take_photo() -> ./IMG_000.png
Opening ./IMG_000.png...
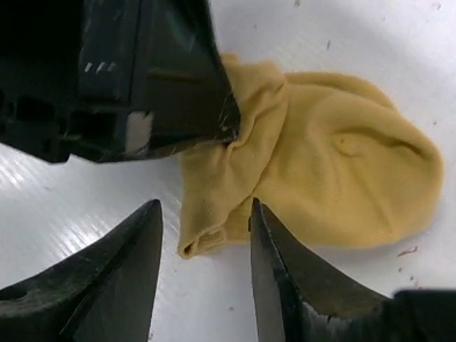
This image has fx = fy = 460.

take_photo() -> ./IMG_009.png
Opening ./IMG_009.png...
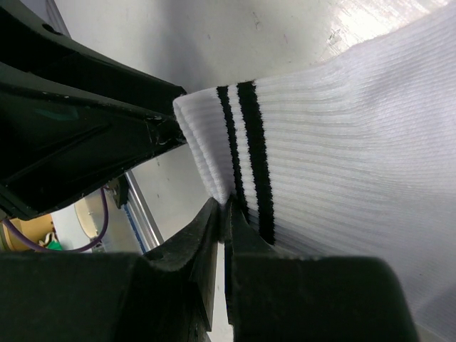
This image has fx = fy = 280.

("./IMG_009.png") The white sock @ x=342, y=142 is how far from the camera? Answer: 86 mm
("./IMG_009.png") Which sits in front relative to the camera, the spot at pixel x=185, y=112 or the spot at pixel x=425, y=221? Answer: the spot at pixel x=425, y=221
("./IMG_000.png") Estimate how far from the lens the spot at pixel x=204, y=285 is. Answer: 196 mm
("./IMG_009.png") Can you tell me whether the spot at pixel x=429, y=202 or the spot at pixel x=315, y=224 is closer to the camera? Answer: the spot at pixel x=429, y=202
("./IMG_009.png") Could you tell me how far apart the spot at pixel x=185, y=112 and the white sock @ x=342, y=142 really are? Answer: 65 mm
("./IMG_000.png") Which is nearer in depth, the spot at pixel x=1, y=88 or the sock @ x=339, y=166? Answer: the spot at pixel x=1, y=88
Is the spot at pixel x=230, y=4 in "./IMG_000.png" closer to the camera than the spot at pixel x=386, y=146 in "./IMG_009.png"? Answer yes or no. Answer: no
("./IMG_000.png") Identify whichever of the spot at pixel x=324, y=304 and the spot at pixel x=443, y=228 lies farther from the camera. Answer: the spot at pixel x=443, y=228
